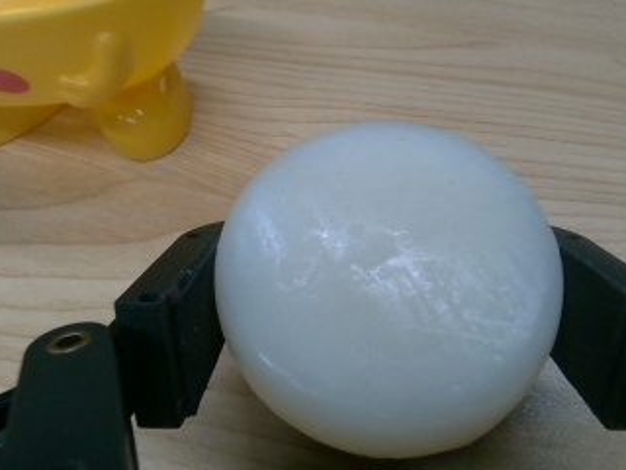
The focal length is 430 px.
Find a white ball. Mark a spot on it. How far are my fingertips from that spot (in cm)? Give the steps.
Where the fingertips would meet: pixel (374, 267), depth ≈ 11.2 cm
White ball: pixel (390, 263), depth ≈ 7.1 cm
Ahead = object depth - fingertip depth = 7.1 - 11.2 = -4.1 cm
Right of the fingertips ≈ -0.1 cm
Down from the fingertips ≈ -0.4 cm
Straight-line distance = sqrt(ahead^2 + right^2 + down^2) = sqrt((-4.1)^2 + (-0.1)^2 + (-0.4)^2) = 4.1 cm
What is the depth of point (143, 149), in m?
0.14
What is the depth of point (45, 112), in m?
0.15
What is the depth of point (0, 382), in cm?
10.8
